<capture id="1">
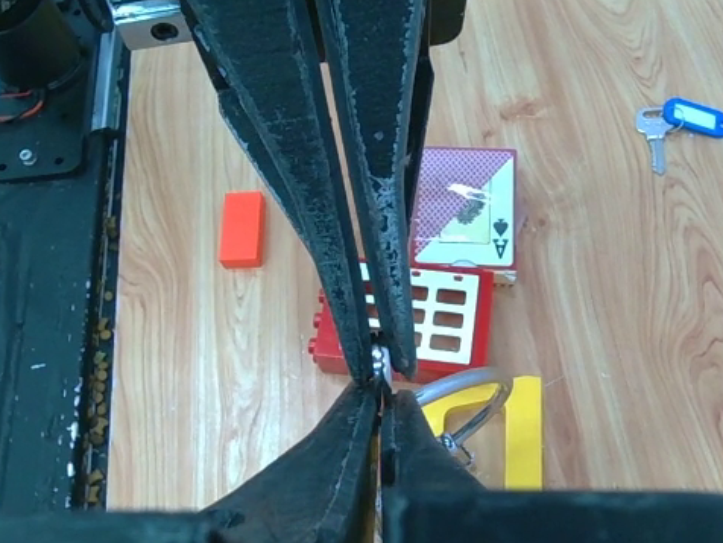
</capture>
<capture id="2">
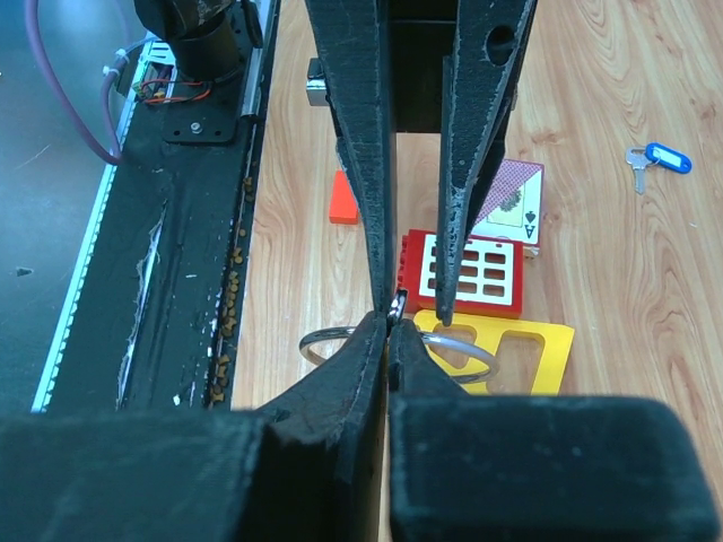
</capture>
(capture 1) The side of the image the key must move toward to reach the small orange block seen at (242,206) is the left.
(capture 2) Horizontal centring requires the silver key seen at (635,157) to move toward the left.
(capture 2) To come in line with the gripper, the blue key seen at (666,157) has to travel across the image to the left.
